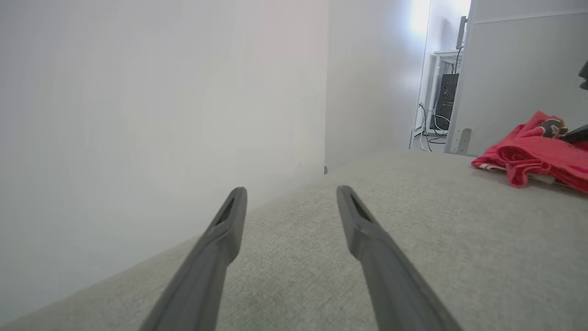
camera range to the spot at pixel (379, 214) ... 224 millimeters
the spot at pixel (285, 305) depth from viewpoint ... 138 millimeters
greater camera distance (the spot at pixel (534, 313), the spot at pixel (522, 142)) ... the spot at pixel (522, 142)
